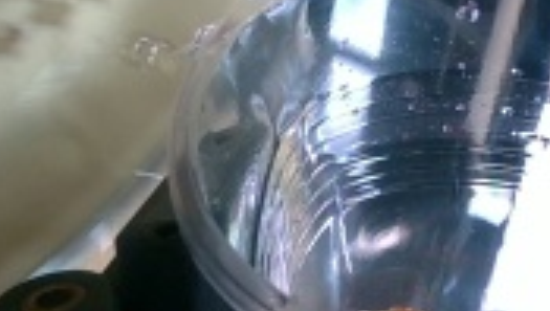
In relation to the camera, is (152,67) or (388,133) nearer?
(388,133)

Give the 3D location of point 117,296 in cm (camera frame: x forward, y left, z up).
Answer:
(7.4, 1.6, -1.4)

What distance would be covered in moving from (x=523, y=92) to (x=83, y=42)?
0.09m

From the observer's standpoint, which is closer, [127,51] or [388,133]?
[388,133]

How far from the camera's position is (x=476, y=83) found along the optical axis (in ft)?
0.41

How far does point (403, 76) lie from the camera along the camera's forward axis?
0.401 ft

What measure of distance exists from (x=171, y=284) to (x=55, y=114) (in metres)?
0.08

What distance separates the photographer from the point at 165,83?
155 mm

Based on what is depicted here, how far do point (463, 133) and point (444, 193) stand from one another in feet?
0.04

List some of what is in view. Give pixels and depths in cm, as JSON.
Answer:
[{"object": "cup", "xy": [485, 218], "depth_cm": 13.7}, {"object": "bowl", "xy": [45, 152], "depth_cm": 14.2}]

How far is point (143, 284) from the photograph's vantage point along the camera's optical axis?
0.08 meters

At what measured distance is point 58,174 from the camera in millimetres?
141

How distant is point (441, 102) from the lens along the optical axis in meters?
0.13

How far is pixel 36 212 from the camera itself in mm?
137

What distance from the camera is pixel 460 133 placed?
131 mm

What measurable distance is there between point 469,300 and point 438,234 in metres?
0.02

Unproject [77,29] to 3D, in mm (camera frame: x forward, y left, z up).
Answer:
(149, 40, 26)
